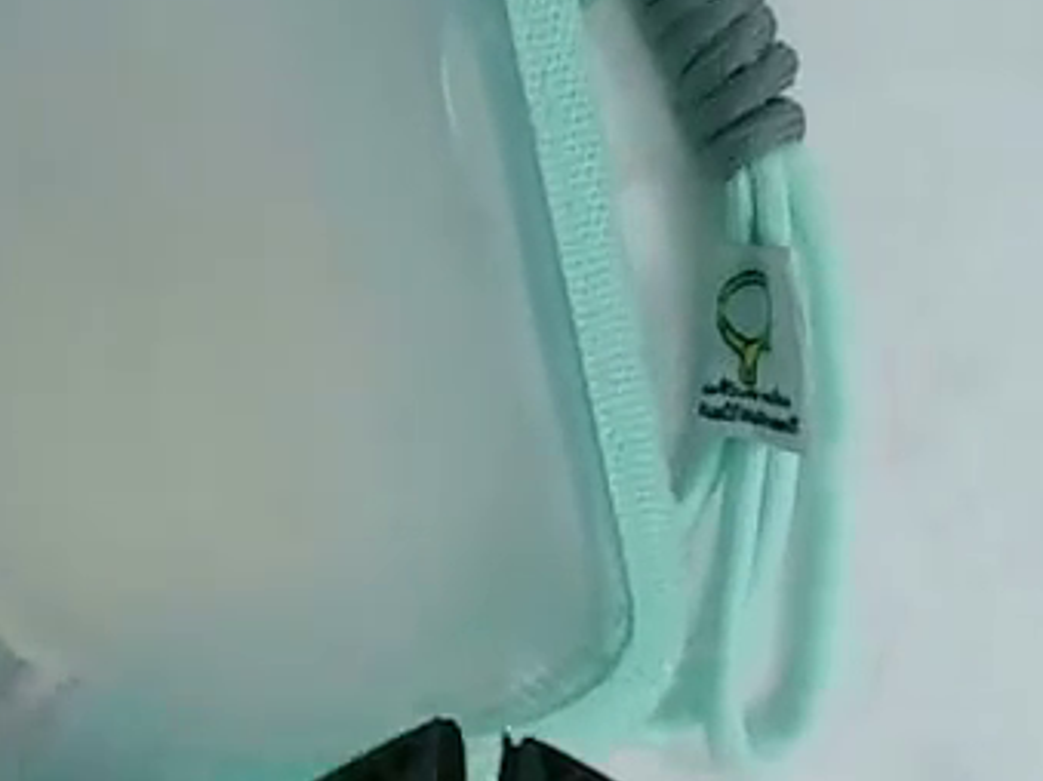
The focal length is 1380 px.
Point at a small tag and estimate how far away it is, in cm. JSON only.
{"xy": [752, 342], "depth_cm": 21.2}
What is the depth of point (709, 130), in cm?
21.1
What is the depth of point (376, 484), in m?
0.207
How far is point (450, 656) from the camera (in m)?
0.211
